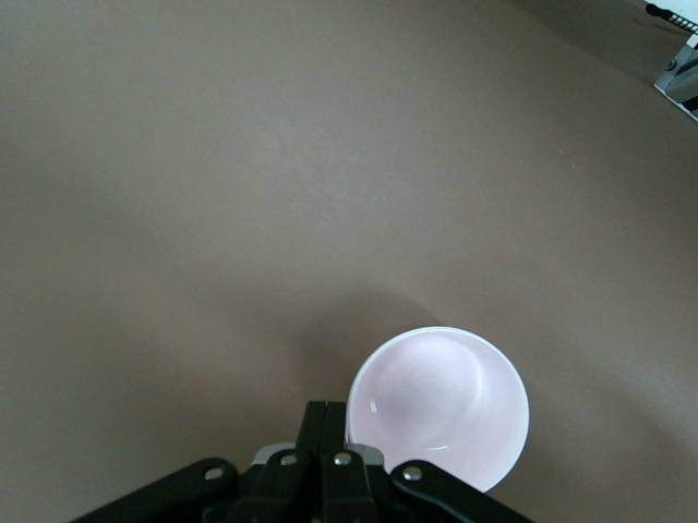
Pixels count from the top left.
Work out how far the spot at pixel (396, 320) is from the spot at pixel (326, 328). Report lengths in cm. 5.4
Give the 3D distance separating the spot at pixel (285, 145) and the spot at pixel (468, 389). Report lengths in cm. 23.4
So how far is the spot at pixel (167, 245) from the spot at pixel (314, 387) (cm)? 15.9
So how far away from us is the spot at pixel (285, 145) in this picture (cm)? 32.3
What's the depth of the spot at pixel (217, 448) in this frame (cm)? 33.1
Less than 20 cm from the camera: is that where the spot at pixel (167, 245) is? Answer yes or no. No.
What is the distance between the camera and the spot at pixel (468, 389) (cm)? 32.4
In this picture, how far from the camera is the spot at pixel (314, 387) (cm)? 33.0
